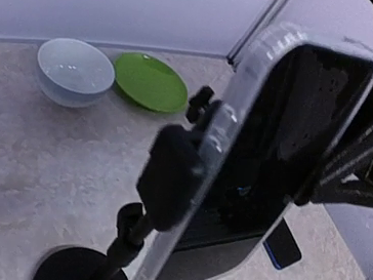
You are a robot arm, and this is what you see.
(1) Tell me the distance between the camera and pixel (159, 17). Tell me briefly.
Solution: 716 mm.
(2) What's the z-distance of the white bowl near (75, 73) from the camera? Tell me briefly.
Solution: Approximately 522 mm.
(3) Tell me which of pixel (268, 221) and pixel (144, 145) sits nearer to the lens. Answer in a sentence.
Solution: Pixel (268, 221) is closer.
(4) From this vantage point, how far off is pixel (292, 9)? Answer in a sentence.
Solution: That's 831 mm.
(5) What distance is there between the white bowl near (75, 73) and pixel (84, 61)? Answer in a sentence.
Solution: My estimate is 25 mm.
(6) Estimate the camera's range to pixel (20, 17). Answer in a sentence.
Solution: I'd say 547 mm.
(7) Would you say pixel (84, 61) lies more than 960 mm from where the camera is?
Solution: No.
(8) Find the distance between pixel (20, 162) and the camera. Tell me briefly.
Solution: Approximately 419 mm.
